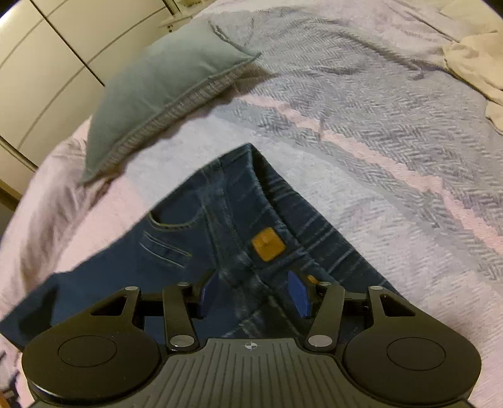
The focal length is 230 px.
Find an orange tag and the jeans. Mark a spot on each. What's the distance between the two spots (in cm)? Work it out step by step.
Orange tag: at (267, 244), depth ≈ 22.2 cm
Jeans: at (226, 232), depth ≈ 25.0 cm
Gap in the image plane ≈ 4.3 cm
Depth gap = 25.0 - 22.2 = 2.8 cm
Total distance = √(gap in the image plane² + depth gap²) = √(4.3² + 2.8²) = 5.1 cm
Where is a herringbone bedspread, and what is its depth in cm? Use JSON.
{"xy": [362, 141], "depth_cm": 24.2}
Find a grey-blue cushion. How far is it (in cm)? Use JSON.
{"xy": [167, 94], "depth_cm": 33.9}
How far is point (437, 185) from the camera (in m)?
0.183
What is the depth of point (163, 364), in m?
0.050
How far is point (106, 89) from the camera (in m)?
0.396
